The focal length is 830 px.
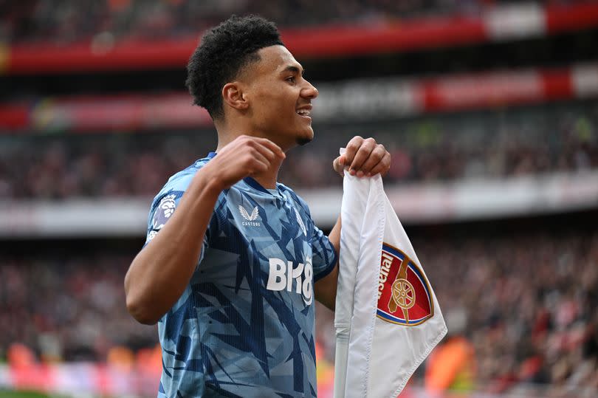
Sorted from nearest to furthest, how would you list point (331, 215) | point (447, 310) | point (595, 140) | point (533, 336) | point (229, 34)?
point (229, 34) < point (533, 336) < point (447, 310) < point (595, 140) < point (331, 215)

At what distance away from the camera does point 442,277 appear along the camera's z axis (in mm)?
18219

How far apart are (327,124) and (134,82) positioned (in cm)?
790

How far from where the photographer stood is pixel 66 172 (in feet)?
94.7

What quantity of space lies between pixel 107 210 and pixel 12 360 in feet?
35.7

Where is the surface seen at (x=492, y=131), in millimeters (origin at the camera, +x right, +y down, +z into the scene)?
(6053, -2098, 25984)

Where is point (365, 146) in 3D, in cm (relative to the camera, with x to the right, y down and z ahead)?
(24, -19, 304)

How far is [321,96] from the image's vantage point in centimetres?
2703

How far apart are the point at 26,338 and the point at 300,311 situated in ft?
64.8

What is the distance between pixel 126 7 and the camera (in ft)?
101

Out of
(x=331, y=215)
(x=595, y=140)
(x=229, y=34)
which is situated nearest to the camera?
(x=229, y=34)

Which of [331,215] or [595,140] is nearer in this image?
[595,140]

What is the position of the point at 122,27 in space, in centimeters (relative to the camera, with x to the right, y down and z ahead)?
(-639, -619, 3005)

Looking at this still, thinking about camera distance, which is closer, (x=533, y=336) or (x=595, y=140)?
(x=533, y=336)

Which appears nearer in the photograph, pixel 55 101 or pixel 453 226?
pixel 453 226

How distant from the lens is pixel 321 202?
24781 mm

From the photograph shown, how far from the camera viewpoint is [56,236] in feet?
94.6

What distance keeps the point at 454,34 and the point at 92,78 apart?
1411cm

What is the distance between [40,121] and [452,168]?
15.7 meters

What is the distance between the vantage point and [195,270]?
2.43 m

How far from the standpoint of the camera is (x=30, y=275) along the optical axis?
90.2 ft

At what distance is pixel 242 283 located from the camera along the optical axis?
249 centimetres

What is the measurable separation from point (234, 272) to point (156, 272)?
1.11 ft
